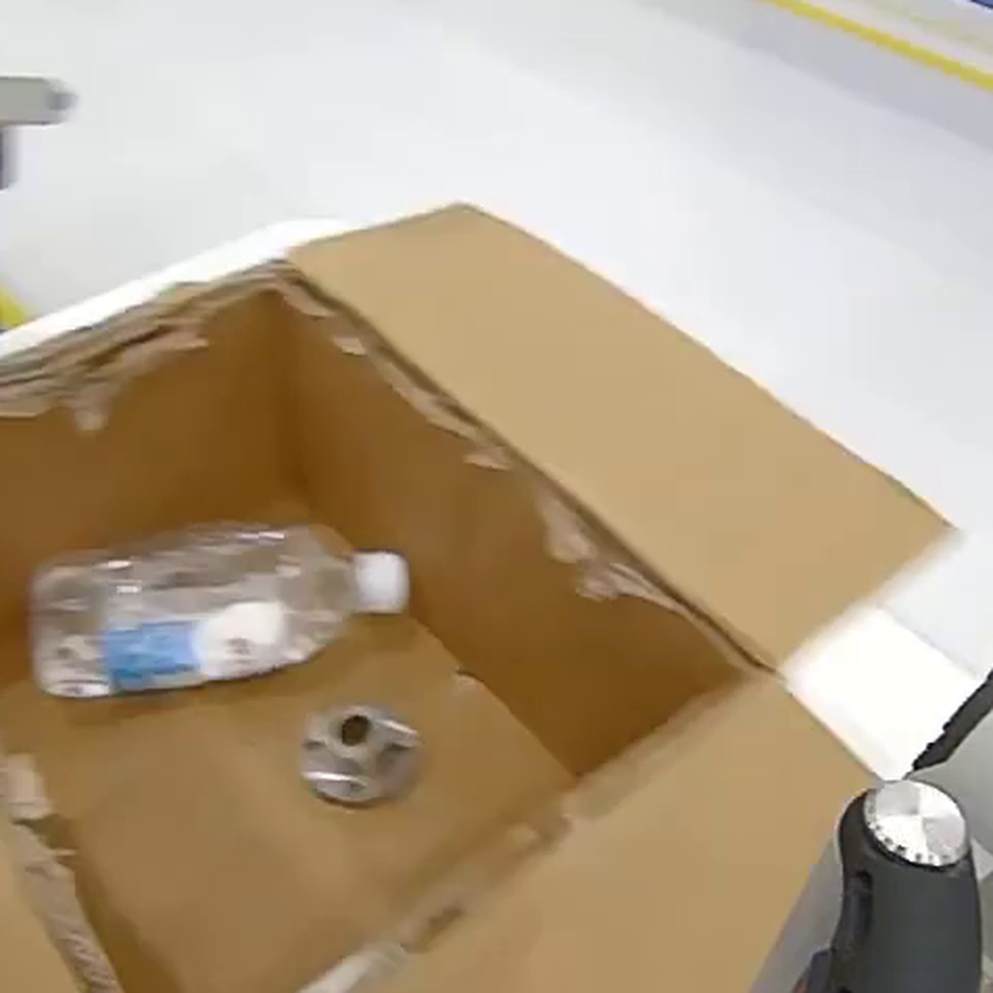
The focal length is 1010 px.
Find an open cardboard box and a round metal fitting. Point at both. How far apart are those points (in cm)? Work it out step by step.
Open cardboard box: pixel (639, 380), depth ≈ 43.9 cm
Round metal fitting: pixel (361, 745), depth ≈ 47.2 cm
Offset across the image ≈ 20.6 cm
Depth offset = 47.2 - 43.9 = 3.3 cm
Total distance = √(offset across the image² + depth offset²) = √(20.6² + 3.3²) = 20.9 cm
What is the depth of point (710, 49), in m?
2.581
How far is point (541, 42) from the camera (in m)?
2.557
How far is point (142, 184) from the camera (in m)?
2.078
